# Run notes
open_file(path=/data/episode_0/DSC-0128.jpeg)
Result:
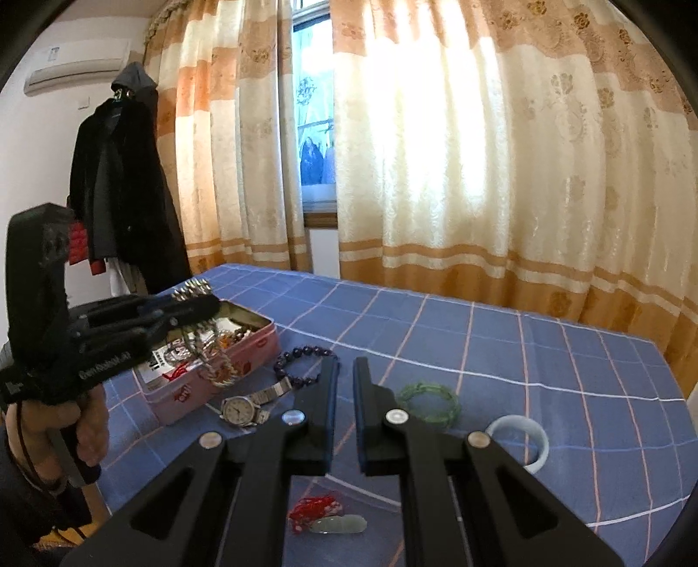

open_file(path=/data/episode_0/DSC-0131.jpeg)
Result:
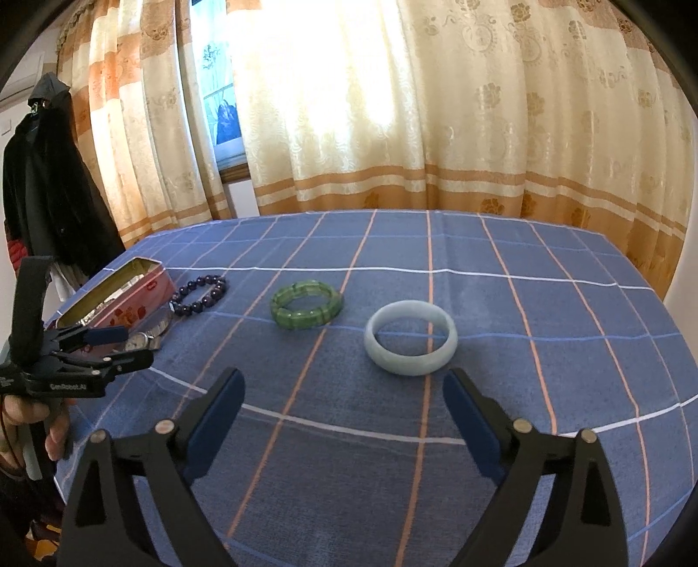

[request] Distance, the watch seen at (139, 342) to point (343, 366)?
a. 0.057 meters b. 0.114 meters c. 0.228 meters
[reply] c
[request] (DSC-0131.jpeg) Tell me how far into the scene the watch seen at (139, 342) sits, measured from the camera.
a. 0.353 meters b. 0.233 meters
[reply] b
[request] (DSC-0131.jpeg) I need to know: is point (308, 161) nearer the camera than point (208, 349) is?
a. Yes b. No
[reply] b
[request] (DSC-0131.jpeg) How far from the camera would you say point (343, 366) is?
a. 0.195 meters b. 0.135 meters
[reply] a
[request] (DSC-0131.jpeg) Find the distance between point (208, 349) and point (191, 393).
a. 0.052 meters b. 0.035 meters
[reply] a
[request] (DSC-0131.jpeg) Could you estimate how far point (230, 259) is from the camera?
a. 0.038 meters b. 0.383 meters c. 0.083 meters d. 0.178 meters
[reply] b
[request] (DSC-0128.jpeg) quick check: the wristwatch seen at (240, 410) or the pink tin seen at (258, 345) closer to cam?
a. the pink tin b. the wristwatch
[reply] b
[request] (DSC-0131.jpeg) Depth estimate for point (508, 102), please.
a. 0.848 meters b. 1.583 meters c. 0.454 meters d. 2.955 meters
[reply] c
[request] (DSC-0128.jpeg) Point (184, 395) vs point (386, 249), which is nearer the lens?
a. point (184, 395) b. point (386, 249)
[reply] a
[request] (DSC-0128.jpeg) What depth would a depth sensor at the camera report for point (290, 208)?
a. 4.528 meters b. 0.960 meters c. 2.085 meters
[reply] b
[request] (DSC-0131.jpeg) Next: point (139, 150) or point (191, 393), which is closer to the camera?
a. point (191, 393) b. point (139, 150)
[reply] a
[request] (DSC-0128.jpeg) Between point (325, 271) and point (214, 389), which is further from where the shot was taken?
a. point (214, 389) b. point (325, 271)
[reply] b
